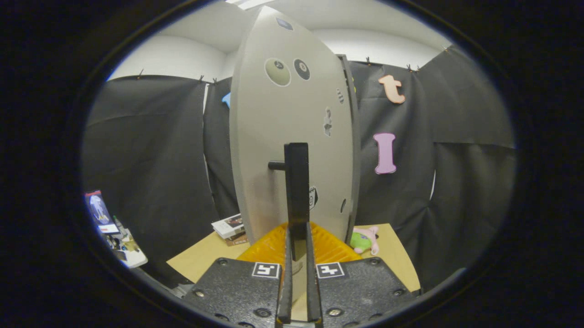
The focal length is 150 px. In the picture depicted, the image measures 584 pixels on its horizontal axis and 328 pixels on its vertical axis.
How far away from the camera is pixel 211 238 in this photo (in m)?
0.712

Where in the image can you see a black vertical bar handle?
(296, 182)

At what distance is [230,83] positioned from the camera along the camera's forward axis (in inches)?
41.33

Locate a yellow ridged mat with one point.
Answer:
(267, 250)

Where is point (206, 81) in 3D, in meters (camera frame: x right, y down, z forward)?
(-0.892, -0.959, 1.010)

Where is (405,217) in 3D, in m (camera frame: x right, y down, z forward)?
(0.906, 0.500, 0.880)

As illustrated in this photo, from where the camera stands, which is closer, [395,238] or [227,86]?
[395,238]

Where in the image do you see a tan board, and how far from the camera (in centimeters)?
(205, 257), 51.0 centimeters

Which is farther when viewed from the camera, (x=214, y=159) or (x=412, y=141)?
(x=214, y=159)

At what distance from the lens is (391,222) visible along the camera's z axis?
3.058 feet

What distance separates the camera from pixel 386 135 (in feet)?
2.832

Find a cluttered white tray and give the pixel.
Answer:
(123, 248)

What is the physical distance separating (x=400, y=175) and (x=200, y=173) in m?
1.561

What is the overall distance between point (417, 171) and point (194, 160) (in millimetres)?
1746

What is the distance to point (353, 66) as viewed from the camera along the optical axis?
0.833m

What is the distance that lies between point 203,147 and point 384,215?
162.7 centimetres

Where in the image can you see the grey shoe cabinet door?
(273, 136)

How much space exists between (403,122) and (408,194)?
2.035 feet

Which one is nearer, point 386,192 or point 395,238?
point 395,238

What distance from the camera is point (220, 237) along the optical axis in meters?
0.748

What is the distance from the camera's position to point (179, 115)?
2.768 feet

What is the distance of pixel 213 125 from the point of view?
1.064 m
